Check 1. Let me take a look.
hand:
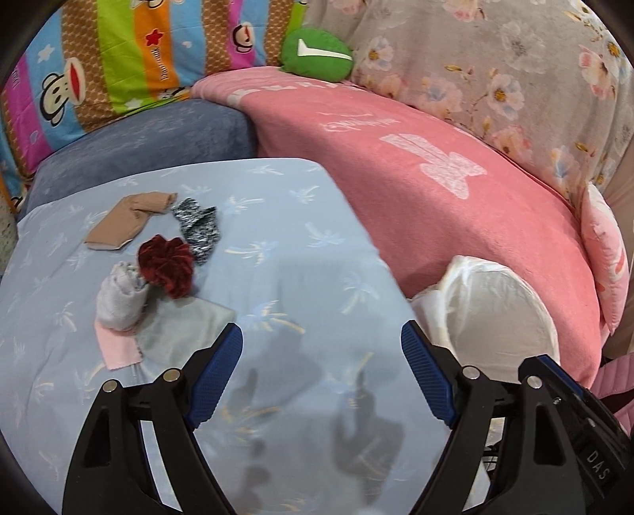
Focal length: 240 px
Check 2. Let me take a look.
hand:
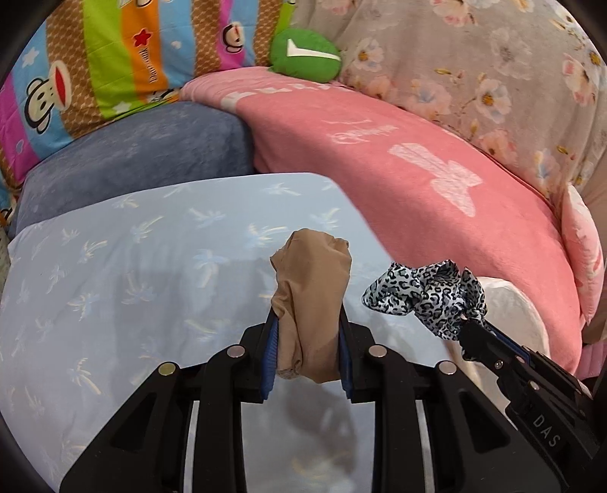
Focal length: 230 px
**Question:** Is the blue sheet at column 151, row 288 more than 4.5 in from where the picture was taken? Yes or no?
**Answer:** Yes.

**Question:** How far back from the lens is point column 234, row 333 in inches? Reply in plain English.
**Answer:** It's 7.8 in away.

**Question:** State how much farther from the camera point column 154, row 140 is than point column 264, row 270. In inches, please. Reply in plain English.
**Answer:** by 7.5 in

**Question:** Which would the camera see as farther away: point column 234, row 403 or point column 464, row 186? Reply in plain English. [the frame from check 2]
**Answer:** Point column 464, row 186 is further.

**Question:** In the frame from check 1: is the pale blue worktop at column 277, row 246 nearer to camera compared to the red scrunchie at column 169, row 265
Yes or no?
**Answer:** No.

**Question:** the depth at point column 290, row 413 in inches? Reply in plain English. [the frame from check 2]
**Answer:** It's 6.2 in away.

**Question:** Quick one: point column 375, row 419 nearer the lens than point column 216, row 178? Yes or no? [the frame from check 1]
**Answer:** Yes.

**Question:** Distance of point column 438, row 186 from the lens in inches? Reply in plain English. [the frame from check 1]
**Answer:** 14.4 in from the camera.

